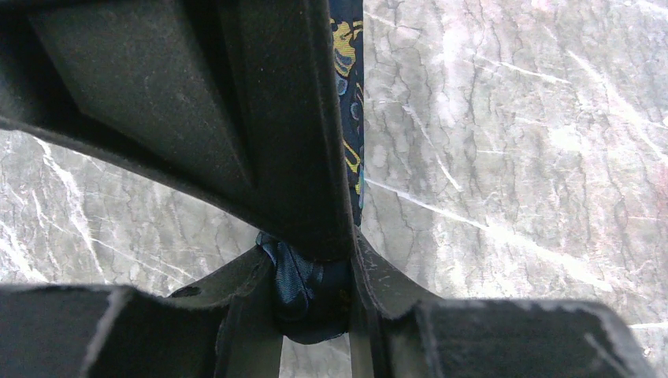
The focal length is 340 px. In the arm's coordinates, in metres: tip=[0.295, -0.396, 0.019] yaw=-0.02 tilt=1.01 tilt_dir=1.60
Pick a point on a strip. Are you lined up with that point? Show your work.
Strip: at (347, 79)
Going straight down, the gripper lands at: (319, 231)
Gap right in the picture ≈ 0.012 m
Gap up in the picture ≈ 0.066 m
Picture right, in the arm's axes = (cos(yaw), sin(yaw)) = (cos(-0.02), sin(-0.02)) = (1.000, -0.020)
Picture up, in the arm's axes = (-sin(yaw), cos(yaw)) = (0.020, 1.000)
Move = gap right * picture right + gap up * picture up = 0.012 * (1.000, -0.020) + 0.066 * (0.020, 1.000) = (0.013, 0.066) m
Goal = tip + move = (0.295, -0.396) + (0.013, 0.066) = (0.308, -0.330) m
Length of the move = sqrt(0.013^2 + 0.066^2) = 0.067 m
Lined up (within 0.02 m)? 0.067 >= 0.02, so no
